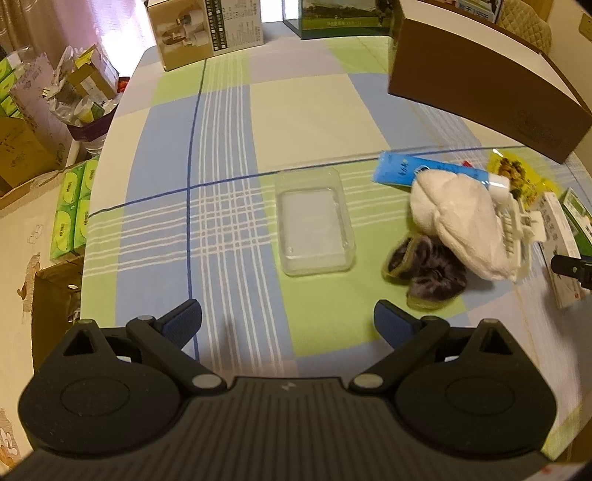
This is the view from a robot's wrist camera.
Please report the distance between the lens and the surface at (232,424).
About 4.6 cm
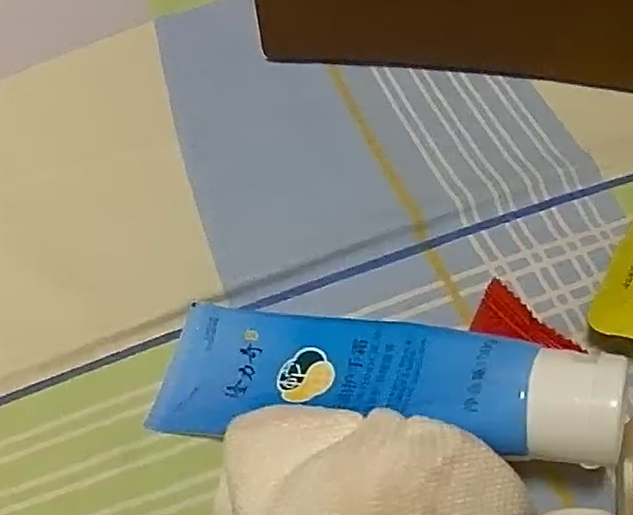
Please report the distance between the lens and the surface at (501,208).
About 24.8 cm
